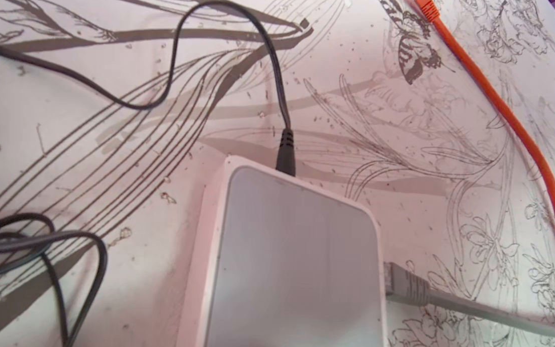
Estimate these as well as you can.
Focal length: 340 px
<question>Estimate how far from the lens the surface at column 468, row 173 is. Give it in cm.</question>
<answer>Approximately 24.0 cm</answer>
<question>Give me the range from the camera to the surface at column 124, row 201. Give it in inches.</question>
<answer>Approximately 4.5 in</answer>
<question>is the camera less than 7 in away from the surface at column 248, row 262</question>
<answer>Yes</answer>
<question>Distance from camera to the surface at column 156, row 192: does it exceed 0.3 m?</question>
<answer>No</answer>
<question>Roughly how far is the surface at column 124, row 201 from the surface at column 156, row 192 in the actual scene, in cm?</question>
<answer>Approximately 1.2 cm</answer>
